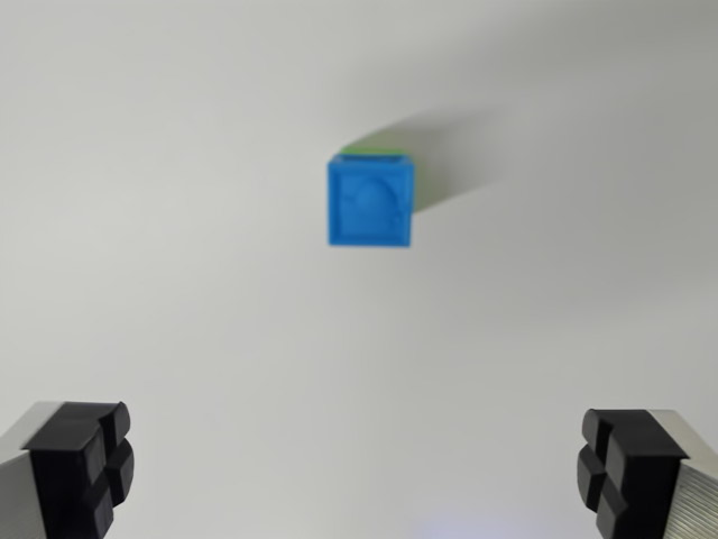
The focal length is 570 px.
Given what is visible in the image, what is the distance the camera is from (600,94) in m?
0.431

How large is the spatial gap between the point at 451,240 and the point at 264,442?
9.92 inches

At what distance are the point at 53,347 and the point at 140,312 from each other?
0.284 ft

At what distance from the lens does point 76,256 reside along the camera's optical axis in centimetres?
47.5

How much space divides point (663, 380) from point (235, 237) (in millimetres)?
389

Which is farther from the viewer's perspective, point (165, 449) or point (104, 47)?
point (165, 449)

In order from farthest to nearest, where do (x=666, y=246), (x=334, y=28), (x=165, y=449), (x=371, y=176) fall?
(x=165, y=449), (x=666, y=246), (x=334, y=28), (x=371, y=176)

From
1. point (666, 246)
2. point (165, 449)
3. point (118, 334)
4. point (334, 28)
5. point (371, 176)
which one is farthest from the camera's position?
point (165, 449)

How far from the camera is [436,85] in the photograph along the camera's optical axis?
431 millimetres

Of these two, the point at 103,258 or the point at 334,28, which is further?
the point at 103,258

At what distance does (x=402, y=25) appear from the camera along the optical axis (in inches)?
16.50

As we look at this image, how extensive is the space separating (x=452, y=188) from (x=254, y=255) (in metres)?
0.172

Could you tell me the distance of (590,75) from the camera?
427 millimetres

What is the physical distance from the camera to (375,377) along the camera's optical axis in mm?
502

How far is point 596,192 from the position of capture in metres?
0.452

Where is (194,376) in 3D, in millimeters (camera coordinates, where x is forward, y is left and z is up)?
(505, 154, -93)

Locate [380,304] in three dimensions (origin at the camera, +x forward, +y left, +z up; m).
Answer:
(0.482, -0.011, -0.029)

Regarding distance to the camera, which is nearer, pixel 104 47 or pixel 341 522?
pixel 104 47

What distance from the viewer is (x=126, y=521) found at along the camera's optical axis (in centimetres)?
55.0

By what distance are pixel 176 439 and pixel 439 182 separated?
331 mm

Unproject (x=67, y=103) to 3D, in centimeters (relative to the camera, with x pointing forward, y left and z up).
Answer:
(43.9, 23.1, 12.8)

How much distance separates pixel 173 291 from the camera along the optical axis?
48.2cm

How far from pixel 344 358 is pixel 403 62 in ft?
0.813
